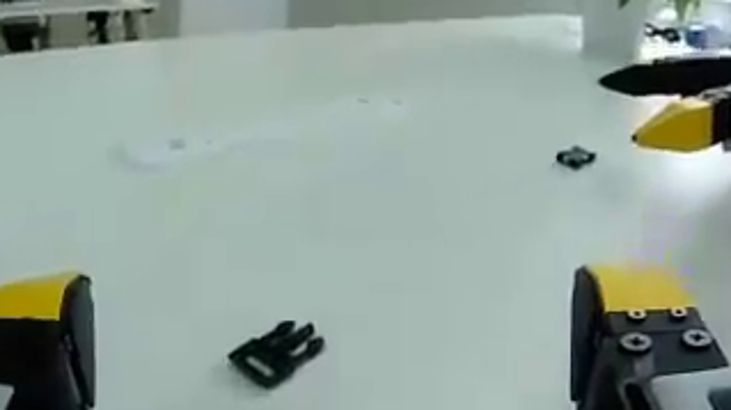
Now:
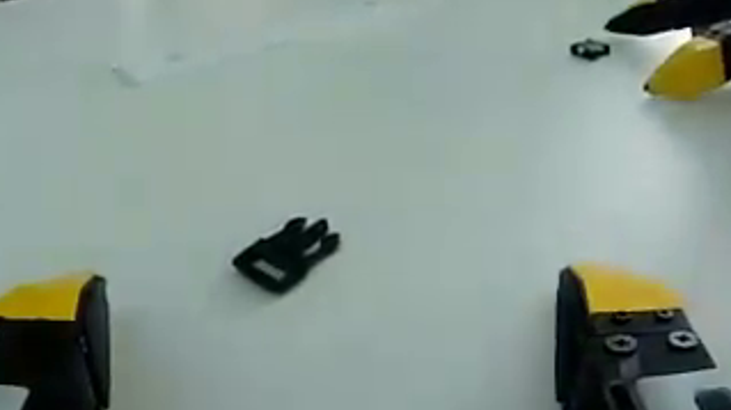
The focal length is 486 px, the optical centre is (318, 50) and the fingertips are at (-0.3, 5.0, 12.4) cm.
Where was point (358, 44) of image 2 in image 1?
[359, 148]
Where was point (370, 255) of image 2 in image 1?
[352, 355]
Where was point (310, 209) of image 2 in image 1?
[301, 313]
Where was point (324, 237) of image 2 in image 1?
[310, 339]
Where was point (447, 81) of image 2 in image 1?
[441, 189]
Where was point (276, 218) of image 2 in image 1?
[267, 321]
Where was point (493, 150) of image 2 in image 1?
[478, 259]
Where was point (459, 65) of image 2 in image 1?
[454, 172]
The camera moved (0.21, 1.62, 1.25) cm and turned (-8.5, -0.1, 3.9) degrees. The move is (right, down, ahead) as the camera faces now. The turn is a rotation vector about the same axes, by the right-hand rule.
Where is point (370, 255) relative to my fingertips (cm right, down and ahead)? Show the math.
In image 1: (352, 355)
Lens distortion: too large to triangulate
Estimated depth: about 13.1 cm
Right of the camera: about 1.5 cm
Down from the camera: about 5.9 cm
From the fingertips = (right, down, depth) - fingertips = (1.5, 5.9, 13.1) - (-0.3, 5.0, 12.4) = (1.8, 0.9, 0.7) cm
If I closed now, would that point be between the fingertips? maybe
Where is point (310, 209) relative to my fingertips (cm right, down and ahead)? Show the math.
In image 1: (301, 313)
Lens distortion: too large to triangulate
Estimated depth: about 15.6 cm
Right of the camera: about -0.3 cm
Down from the camera: about 5.3 cm
From the fingertips = (right, down, depth) - fingertips = (-0.3, 5.3, 15.6) - (-0.3, 5.0, 12.4) = (0.0, 0.3, 3.2) cm
If I closed now, would that point be between the fingertips? no
